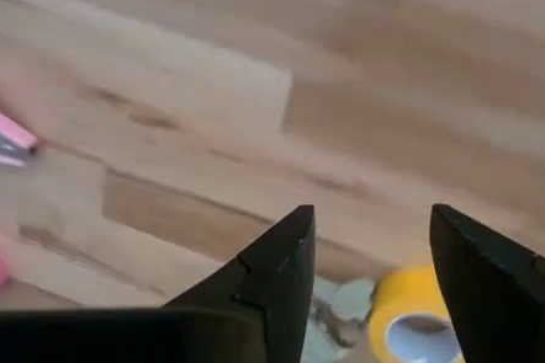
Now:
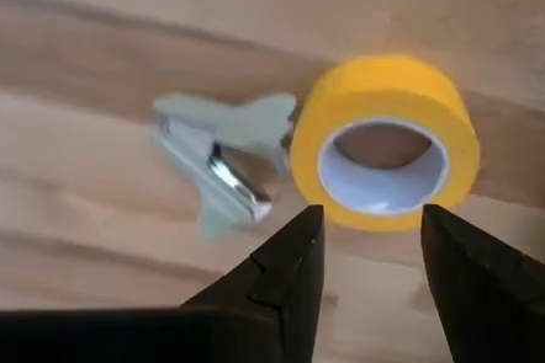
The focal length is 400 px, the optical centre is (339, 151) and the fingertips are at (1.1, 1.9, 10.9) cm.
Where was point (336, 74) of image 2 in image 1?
[399, 277]
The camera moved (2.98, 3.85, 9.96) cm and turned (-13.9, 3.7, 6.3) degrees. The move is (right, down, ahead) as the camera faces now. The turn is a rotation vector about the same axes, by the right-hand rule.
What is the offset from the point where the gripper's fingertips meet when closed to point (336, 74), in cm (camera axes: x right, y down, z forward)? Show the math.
In image 1: (399, 277)
Lens distortion: small
With the camera's turn undone = (399, 277) rotated by (13.9, -3.7, -6.3) degrees = (378, 170)
Disparity in y = 170 - 74 = 96 px
Pixels from centre = 170 - 151 = 19 px
Depth = (focal length * move down - pixels from centre * move ahead) / disparity = (400 * 3.85 - 19 * 9.96) / 96 = (1540 - 189.24) / 96 = 1350.76 / 96 = 14.1 cm
Right of the camera = (x - centre x) * depth / focal length = (336 - 339) * 14.1 / 400 = -0.1 cm
Down from the camera = (y - centre y) * depth / focal length = (74 - 151) * 14.1 / 400 = -2.7 cm
From the fingertips = (right, down, depth) - fingertips = (-0.1, -2.7, 14.1) - (1.1, 1.9, 10.9) = (-1.2, -4.6, 3.2) cm
Between the fingers? no
